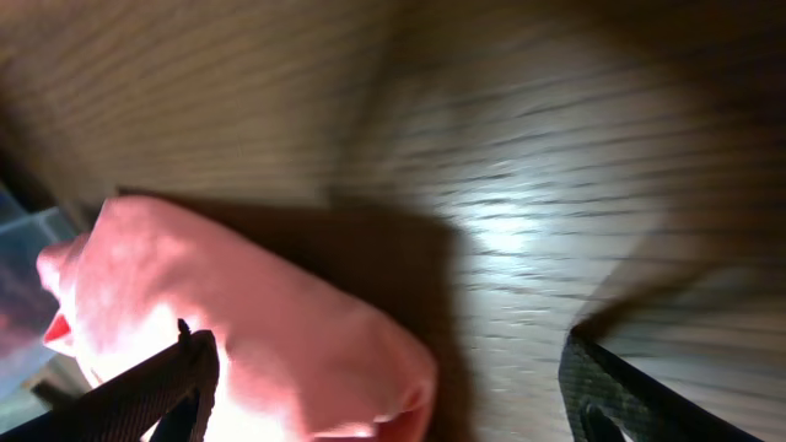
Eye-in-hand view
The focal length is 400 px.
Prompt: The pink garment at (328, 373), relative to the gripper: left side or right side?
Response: Left, as far as I can tell.

